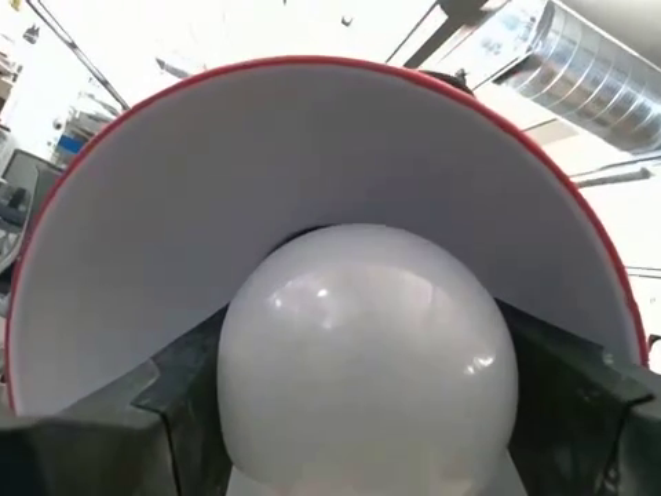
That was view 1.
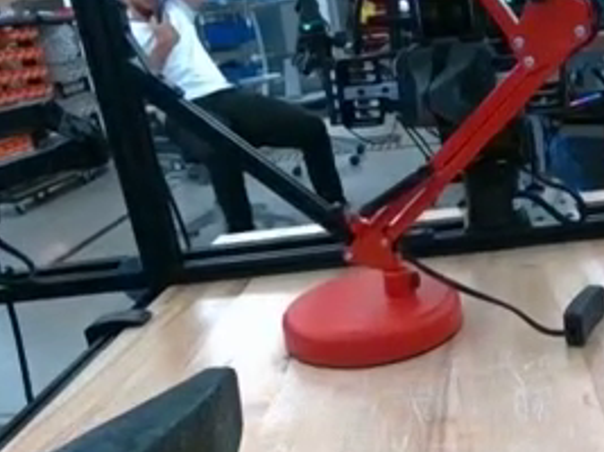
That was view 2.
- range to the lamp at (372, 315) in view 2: 0.571m
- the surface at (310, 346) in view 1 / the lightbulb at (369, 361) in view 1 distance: 0.010m
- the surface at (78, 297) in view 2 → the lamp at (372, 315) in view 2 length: 0.450m
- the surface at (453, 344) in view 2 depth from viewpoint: 0.543m
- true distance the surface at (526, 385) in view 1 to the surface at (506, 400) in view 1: 0.009m
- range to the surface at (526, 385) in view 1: 0.079m
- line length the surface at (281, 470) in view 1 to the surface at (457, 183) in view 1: 0.064m
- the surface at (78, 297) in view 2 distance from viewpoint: 0.894m
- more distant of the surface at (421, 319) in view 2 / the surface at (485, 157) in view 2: the surface at (485, 157) in view 2
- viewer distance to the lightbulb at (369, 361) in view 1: 0.069m
